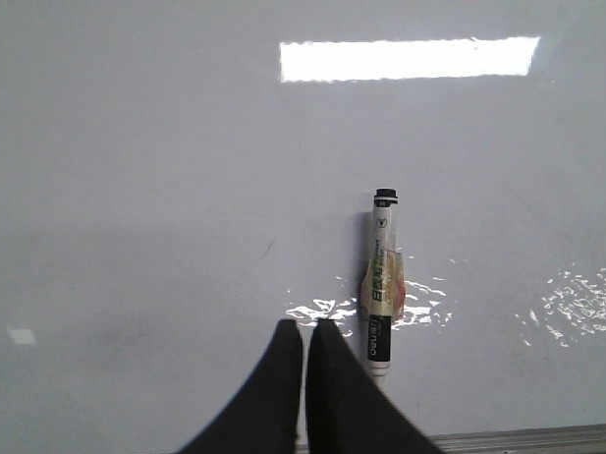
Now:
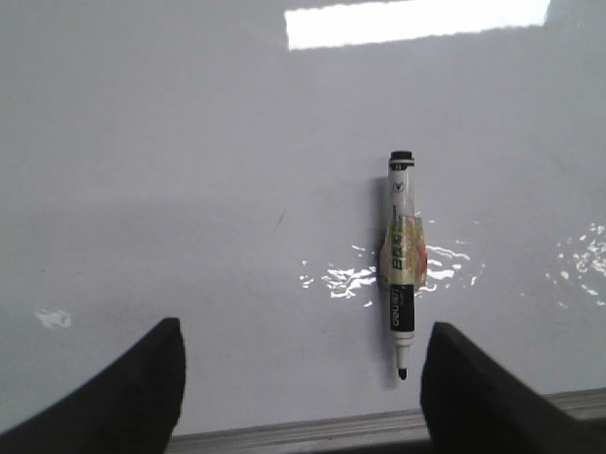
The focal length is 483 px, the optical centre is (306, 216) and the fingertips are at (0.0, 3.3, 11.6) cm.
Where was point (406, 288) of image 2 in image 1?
[384, 319]
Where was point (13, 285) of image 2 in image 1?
[6, 300]
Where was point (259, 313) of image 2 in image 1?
[244, 338]
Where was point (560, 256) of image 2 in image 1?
[529, 298]
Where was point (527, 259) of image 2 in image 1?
[499, 299]
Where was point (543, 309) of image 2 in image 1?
[511, 347]
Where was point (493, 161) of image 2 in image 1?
[470, 204]
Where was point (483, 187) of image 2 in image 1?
[460, 227]
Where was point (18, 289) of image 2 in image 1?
[11, 305]
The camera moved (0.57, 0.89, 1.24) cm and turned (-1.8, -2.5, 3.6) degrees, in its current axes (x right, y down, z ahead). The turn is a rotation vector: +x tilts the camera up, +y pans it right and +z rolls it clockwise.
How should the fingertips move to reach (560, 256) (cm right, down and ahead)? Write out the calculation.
Match in image 1: (529, 298)
Lens distortion: small, but the point shifts too little to triangulate reliably
Depth by eye ≈ 31.9 cm
Right of the camera ≈ 16.6 cm
Down from the camera ≈ 2.7 cm
From the fingertips = (right, down, depth) - fingertips = (16.6, 2.7, 31.9) - (0.0, 3.3, 11.6) = (16.6, -0.6, 20.3) cm
Between the fingers? no
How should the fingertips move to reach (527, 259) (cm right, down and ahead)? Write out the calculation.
Match in image 1: (499, 299)
Lens distortion: small, but the point shifts too little to triangulate reliably
Depth by eye ≈ 31.8 cm
Right of the camera = (x - centre x) × depth / focal length = (527 - 306) × 31.8 / 483 = 14.6 cm
Down from the camera = (y - centre y) × depth / focal length = (259 - 216) × 31.8 / 483 = 2.8 cm
From the fingertips = (right, down, depth) - fingertips = (14.6, 2.8, 31.8) - (0.0, 3.3, 11.6) = (14.6, -0.5, 20.2) cm
Between the fingers? no
